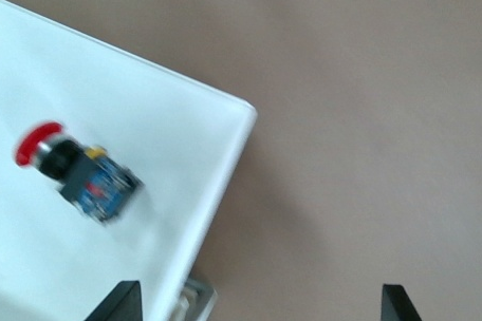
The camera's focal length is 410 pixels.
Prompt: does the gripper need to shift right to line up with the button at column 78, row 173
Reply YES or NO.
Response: NO

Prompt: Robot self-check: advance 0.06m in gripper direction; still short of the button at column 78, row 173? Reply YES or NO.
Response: YES

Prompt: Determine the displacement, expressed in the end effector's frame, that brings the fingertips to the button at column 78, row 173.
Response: left 0.132m; up 0.027m; forward 0.116m

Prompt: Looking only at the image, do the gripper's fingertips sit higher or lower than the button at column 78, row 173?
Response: lower

